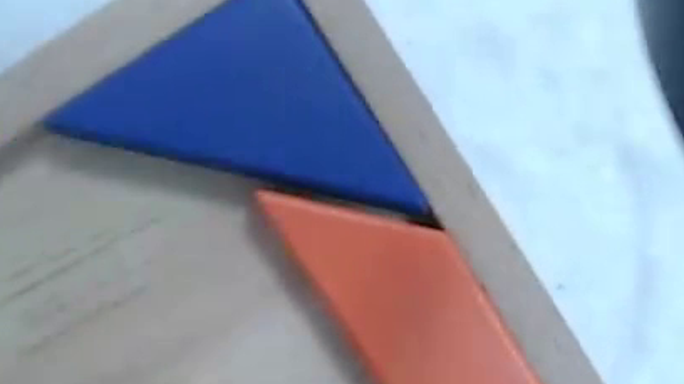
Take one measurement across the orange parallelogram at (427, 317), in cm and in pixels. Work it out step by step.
Real size ≈ 2.4 cm
Opposite edges: (362, 361), (478, 285)
Size in the image = sqrt((478 - 362)^2 + (361 - 285)^2) = 139 px
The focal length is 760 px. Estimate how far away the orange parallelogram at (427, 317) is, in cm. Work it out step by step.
Depth = focal length * real size / size in the image = 760 * 2.4 / 139 = 13.1 cm
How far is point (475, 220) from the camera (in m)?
0.130
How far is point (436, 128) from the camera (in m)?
0.128
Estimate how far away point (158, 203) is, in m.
0.132
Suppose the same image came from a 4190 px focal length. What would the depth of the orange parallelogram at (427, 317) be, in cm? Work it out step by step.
Depth = focal length * real size / size in the image = 4190 * 2.4 / 139 = 72.3 cm
